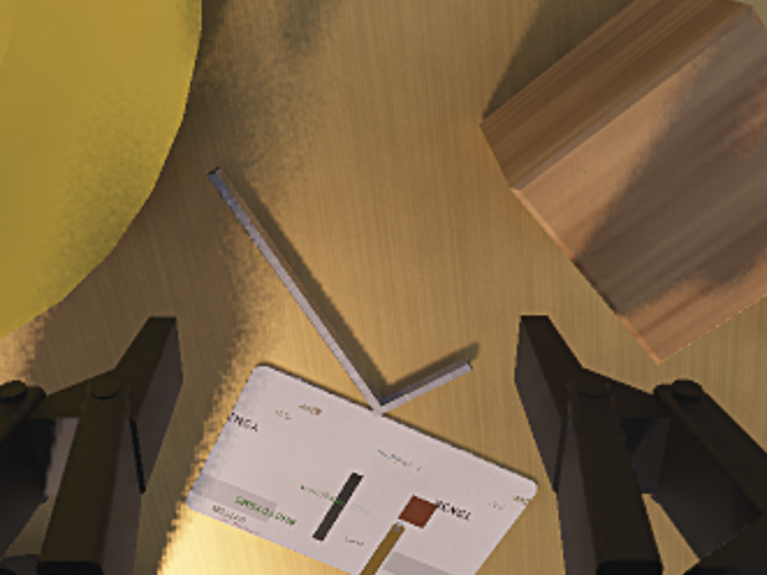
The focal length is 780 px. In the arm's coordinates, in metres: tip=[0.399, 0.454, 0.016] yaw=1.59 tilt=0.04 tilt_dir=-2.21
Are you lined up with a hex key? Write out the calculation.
Hex key: at (318, 314)
Going straight down, the gripper lands at: (353, 261)
Offset right in the picture ≈ -0.008 m
Offset up in the picture ≈ -0.014 m
Picture right, in the arm's axes = (cos(yaw), sin(yaw)) = (cos(1.59), sin(1.59)) = (-0.019, 1.000)
Picture up, in the arm's axes = (-sin(yaw), cos(yaw)) = (-1.000, -0.019)
Move = offset right × picture right + offset up × picture up = -0.008 × (-0.019, 1.000) + (-0.014) × (-1.000, -0.019) = (0.014, -0.008) m
Target = tip + move = (0.399, 0.454) + (0.014, -0.008) = (0.413, 0.446) m
Length of the move = √(0.014² + (-0.008)²) = 0.016 m
Lined up (within 0.02 m)? 0.016 < 0.02, so yes
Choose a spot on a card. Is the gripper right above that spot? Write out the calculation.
Card: at (353, 485)
Going straight down, the gripper lands at: (353, 261)
Offset right in the picture ≈ 0.000 m
Offset up in the picture ≈ -0.069 m
Picture right, in the arm's axes = (cos(yaw), sin(yaw)) = (cos(1.59), sin(1.59)) = (-0.019, 1.000)
Picture up, in the arm's axes = (-sin(yaw), cos(yaw)) = (-1.000, -0.019)
Move = offset right × picture right + offset up × picture up = 0.000 × (-0.019, 1.000) + (-0.069) × (-1.000, -0.019) = (0.069, 0.001) m
Target = tip + move = (0.399, 0.454) + (0.069, 0.001) = (0.468, 0.455) m
Length of the move = √(0.069² + 0.001²) = 0.069 m
Lined up (within 0.02 m)? 0.069 ≥ 0.02, so no
